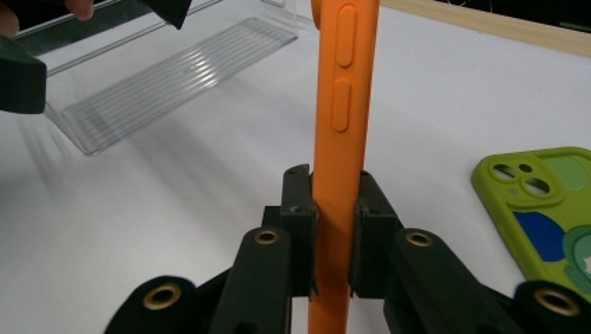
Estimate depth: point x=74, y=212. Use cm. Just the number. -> 21.8
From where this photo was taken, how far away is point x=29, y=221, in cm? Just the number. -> 21.8
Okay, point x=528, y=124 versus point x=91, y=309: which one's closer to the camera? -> point x=91, y=309
